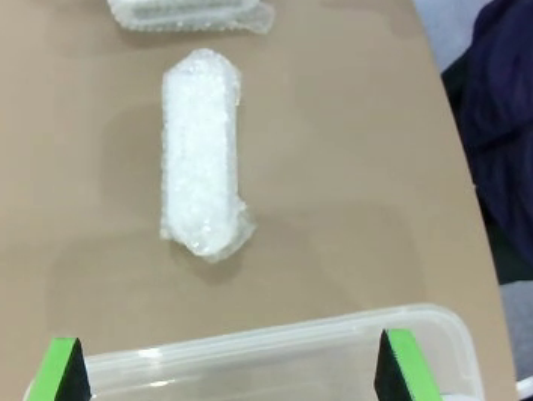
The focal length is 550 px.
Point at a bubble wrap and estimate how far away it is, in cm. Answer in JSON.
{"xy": [204, 210], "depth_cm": 41.3}
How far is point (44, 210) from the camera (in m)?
0.491
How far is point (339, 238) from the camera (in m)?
0.495
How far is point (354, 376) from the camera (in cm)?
45.9
